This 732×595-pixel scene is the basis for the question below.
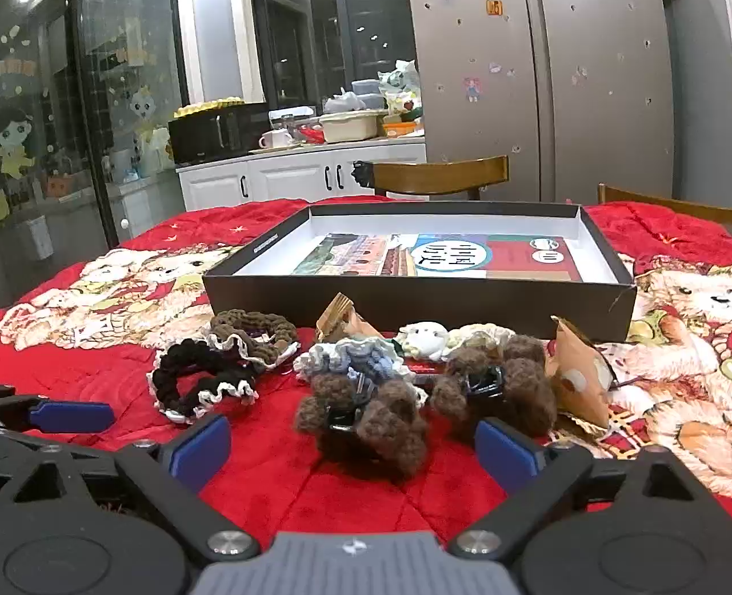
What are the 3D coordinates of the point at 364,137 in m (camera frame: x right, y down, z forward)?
(-0.003, -0.756, 1.921)

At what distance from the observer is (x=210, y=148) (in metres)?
2.020

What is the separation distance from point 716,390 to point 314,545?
0.839 feet

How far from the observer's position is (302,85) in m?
2.238

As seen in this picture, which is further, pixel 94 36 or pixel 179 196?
pixel 179 196

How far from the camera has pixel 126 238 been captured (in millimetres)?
1936

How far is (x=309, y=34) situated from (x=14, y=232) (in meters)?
1.850

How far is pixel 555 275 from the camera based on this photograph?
1.120 ft

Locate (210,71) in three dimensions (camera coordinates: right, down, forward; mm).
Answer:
(-933, -1391, 2218)

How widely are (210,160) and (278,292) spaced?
79.71 inches

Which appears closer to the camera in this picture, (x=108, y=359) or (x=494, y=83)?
(x=108, y=359)

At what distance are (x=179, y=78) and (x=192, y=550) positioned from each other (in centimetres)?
278.3

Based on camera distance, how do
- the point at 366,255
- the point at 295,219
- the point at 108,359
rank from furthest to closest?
the point at 295,219 → the point at 366,255 → the point at 108,359

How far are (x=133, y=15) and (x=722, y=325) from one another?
8.786 ft

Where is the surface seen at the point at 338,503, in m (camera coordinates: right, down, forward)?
(-0.011, 0.087, 0.166)

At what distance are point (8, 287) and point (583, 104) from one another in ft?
7.443

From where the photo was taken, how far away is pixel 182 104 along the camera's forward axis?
226.5 centimetres

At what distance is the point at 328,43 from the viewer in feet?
6.872

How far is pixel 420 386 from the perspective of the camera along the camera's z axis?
0.661 feet

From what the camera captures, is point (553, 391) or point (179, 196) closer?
point (553, 391)

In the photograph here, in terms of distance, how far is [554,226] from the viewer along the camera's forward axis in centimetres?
42.5

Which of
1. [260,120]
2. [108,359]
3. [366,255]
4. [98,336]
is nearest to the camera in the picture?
[108,359]

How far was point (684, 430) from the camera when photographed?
16.7 cm
